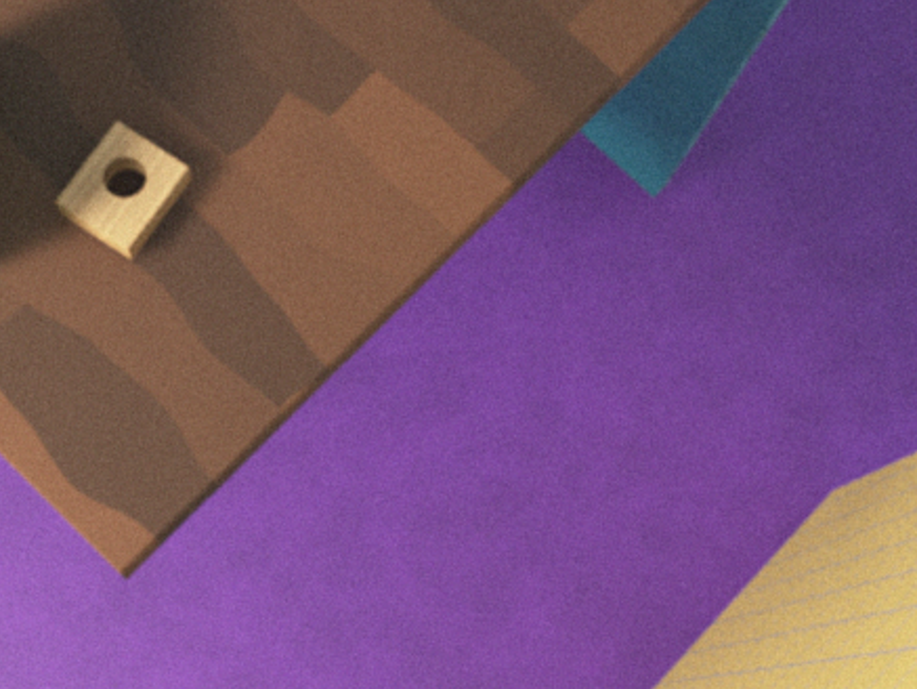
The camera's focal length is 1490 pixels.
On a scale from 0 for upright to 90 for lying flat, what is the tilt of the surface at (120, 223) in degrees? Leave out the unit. 90
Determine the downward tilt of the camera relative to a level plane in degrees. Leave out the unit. 74
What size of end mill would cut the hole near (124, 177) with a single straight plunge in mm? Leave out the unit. 25
